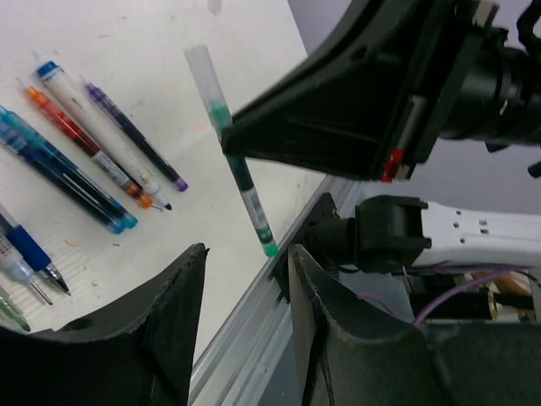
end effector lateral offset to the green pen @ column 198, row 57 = Left by 2.5 centimeters
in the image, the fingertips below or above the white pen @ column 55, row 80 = Below
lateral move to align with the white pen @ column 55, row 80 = Left by 13.4 centimeters
